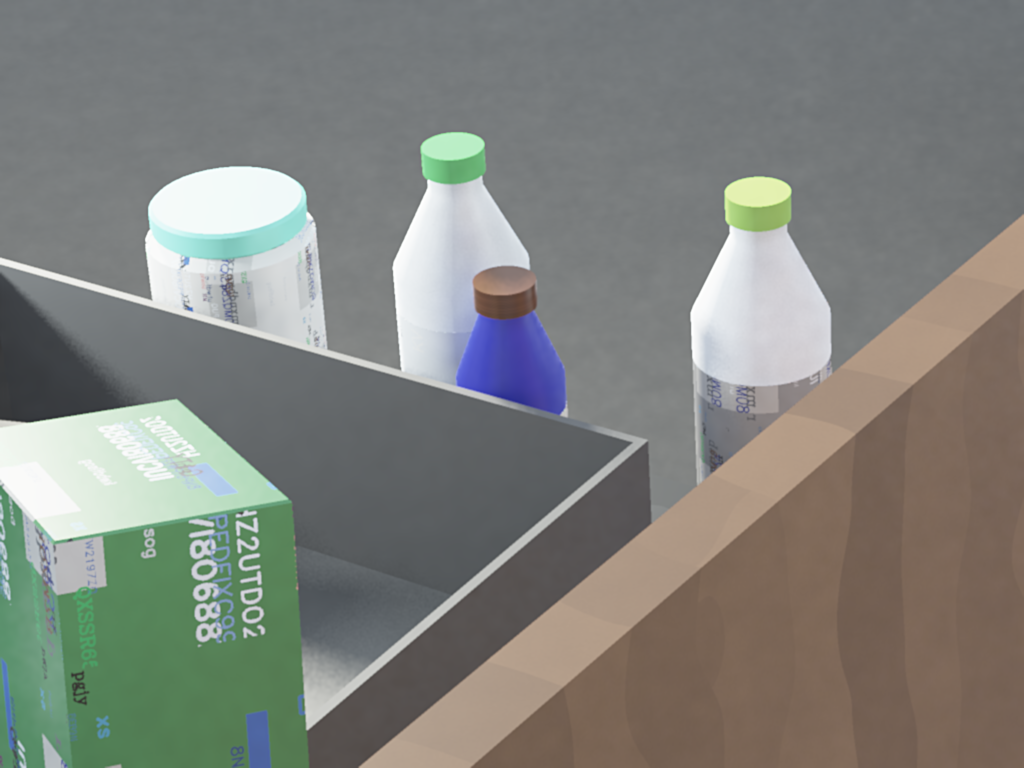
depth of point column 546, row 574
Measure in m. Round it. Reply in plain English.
Depth: 1.5 m.
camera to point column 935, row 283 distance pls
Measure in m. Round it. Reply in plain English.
The depth is 3.6 m.
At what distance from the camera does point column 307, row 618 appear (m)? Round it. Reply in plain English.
1.6 m.
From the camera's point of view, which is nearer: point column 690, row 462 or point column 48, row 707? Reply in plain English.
point column 48, row 707
